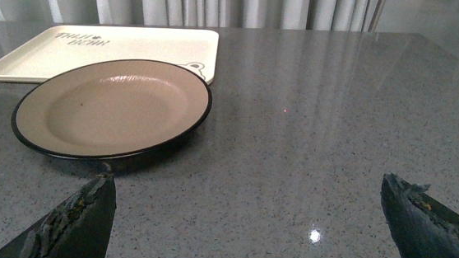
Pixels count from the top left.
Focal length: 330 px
Is 52cm more than the distance from the fingertips to the plate @ 118,109?
1: Yes 2: No
1
